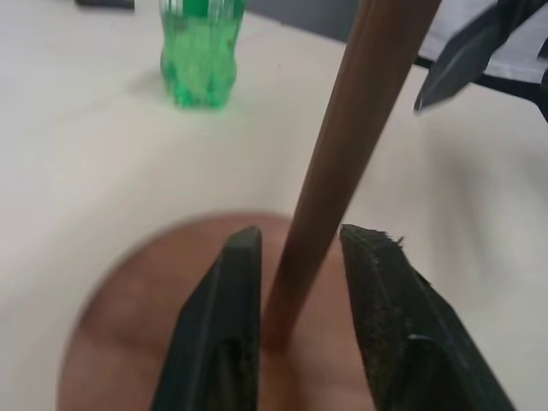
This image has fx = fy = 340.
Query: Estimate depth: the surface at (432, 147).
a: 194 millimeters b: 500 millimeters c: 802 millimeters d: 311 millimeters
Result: d
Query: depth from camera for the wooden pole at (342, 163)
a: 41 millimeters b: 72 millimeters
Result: b
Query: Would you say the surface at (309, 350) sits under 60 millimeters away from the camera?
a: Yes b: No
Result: b
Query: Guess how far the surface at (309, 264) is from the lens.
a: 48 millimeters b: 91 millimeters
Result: b
